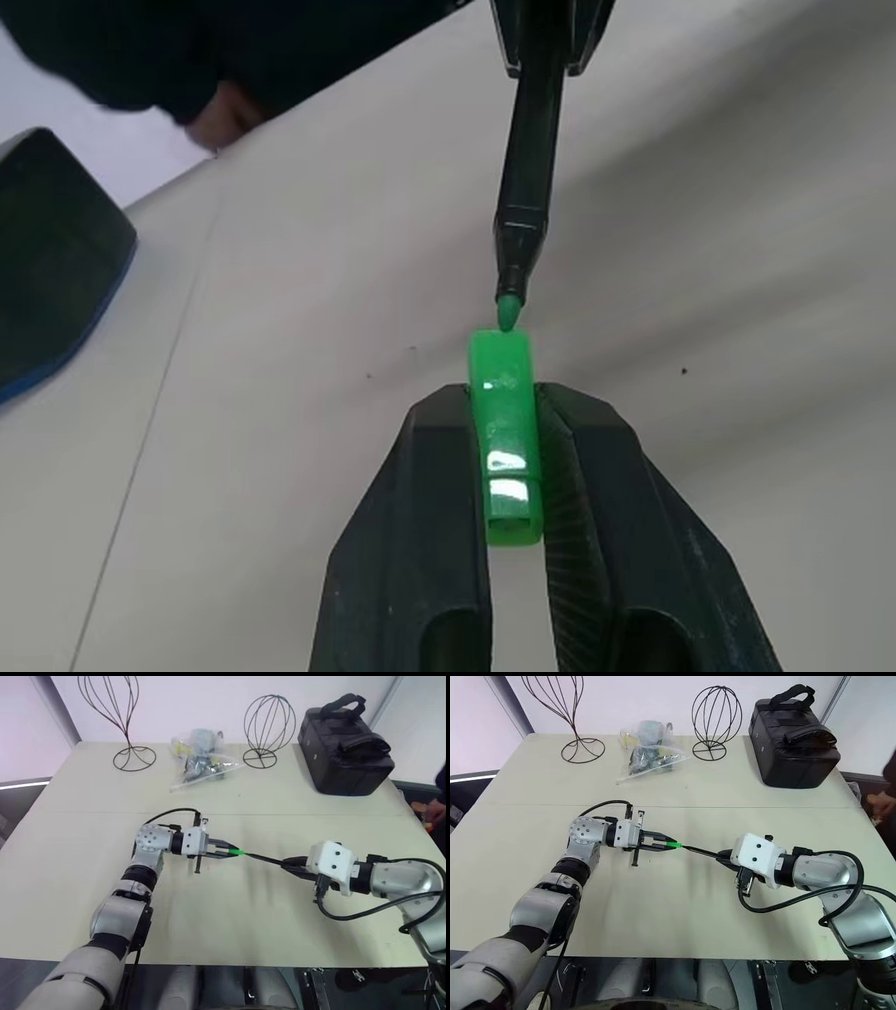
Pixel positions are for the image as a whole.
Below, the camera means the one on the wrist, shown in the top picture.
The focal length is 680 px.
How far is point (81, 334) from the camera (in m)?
0.43
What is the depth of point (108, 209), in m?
0.51
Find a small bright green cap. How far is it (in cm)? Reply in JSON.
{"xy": [506, 437], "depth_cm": 9.3}
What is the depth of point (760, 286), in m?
0.19
